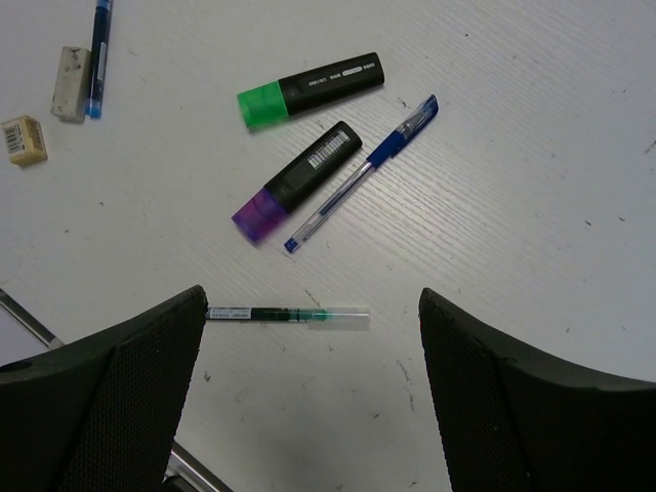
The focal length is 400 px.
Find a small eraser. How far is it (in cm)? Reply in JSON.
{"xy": [72, 86], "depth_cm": 30.3}
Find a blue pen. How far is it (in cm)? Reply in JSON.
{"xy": [424, 113], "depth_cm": 28.1}
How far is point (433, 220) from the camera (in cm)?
28.1
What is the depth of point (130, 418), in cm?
9.4
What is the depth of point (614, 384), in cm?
6.3
